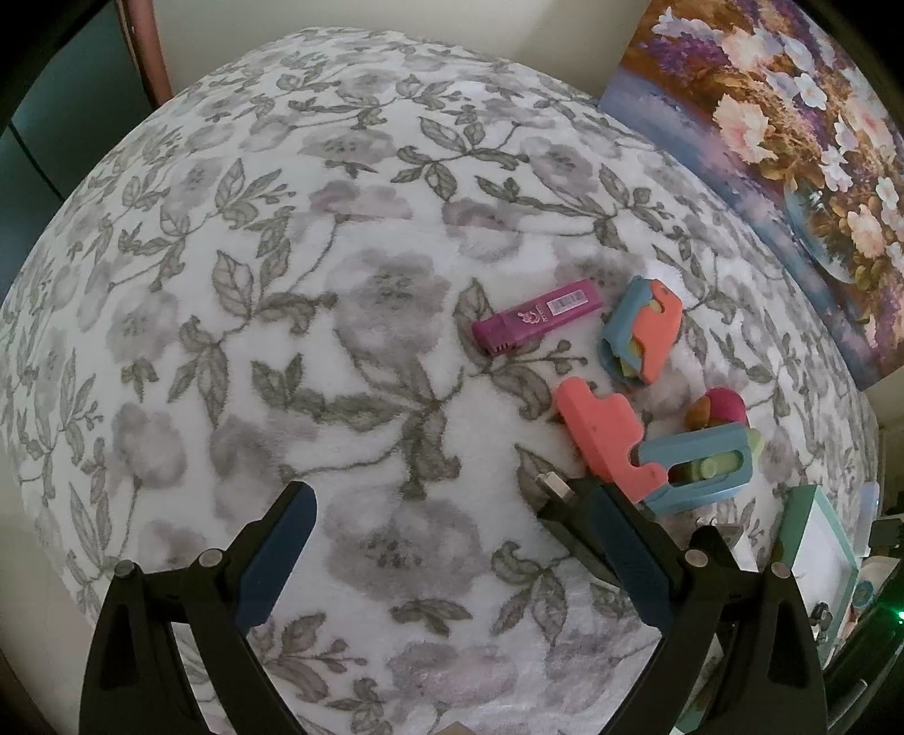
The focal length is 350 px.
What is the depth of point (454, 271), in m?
0.185
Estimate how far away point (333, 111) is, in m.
0.218
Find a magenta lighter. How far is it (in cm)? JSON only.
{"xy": [507, 330], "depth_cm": 17.1}
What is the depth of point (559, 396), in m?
0.162
